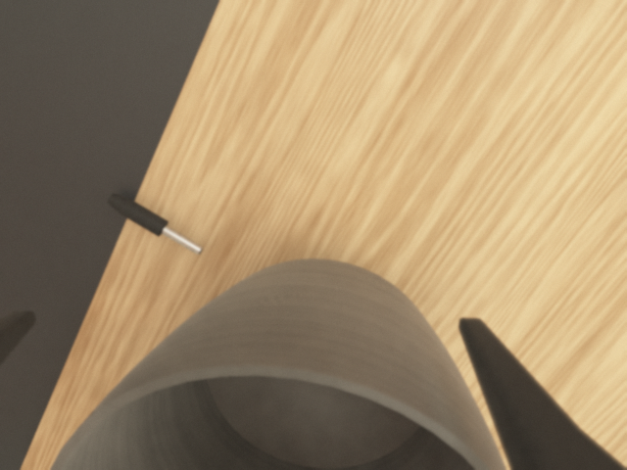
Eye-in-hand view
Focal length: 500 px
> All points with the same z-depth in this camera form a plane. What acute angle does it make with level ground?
19 degrees.
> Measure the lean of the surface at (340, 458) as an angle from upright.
90 degrees.
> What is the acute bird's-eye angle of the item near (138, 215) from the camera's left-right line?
30 degrees.
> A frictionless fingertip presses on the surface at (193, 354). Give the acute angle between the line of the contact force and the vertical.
89 degrees.
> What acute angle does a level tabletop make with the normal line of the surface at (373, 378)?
1 degree.
